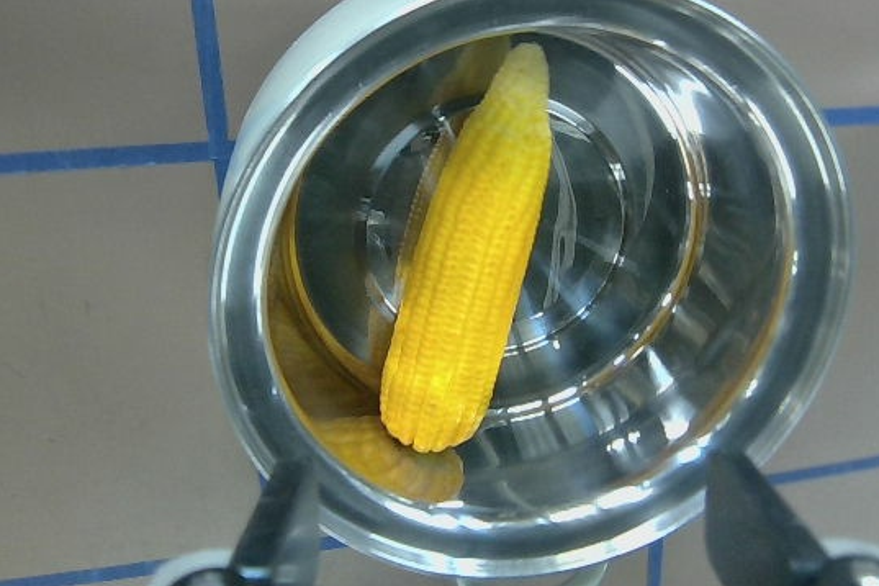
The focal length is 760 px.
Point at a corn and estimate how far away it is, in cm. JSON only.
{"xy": [464, 280], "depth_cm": 30.5}
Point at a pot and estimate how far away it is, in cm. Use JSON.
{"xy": [675, 334], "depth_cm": 34.2}
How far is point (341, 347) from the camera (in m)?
0.34
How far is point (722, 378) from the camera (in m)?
0.32
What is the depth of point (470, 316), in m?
0.31
